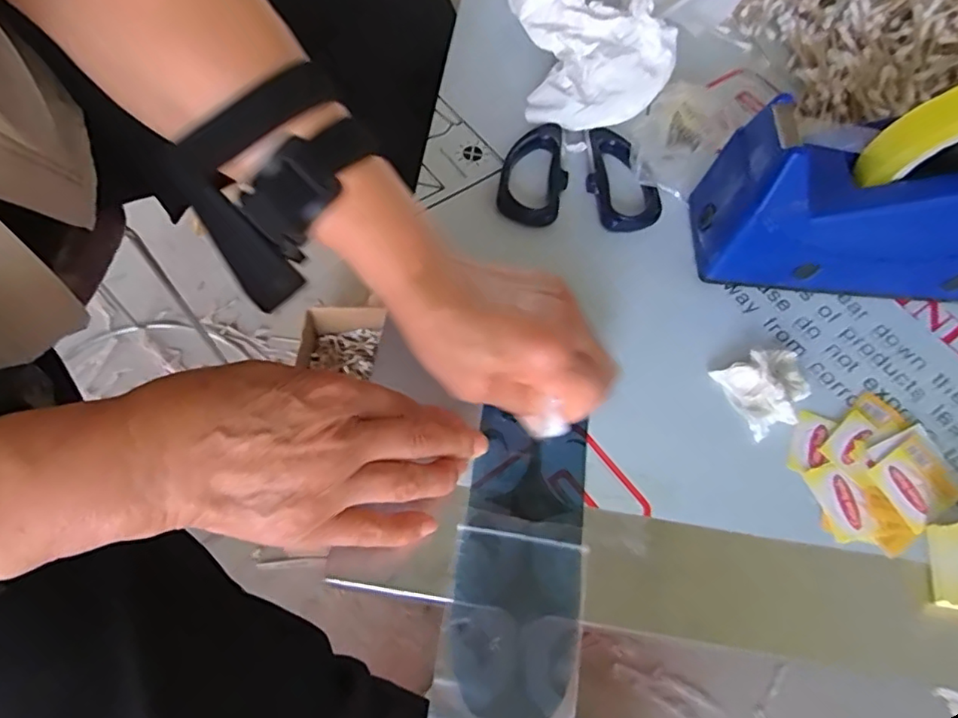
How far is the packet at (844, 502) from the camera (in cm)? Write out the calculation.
Endpoints: (824, 463), (864, 541)
Real size ≈ 4.7 cm
Size in pixels = sqrt((864 - 824)^2 + (541 - 463)^2) = 88 px
Focal length ≈ 580 px
Depth = focal length * real size / size in pixels = 580 * 4.7 / 88 = 31.0 cm
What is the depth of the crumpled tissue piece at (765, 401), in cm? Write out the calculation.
Endpoints: (722, 391), (796, 354)
Real size ≈ 4.8 cm
Size in pixels = sqrt((796 - 722)^2 + (391 - 354)^2) = 83 px
Depth = focal length * real size / size in pixels = 580 * 4.8 / 83 = 33.5 cm
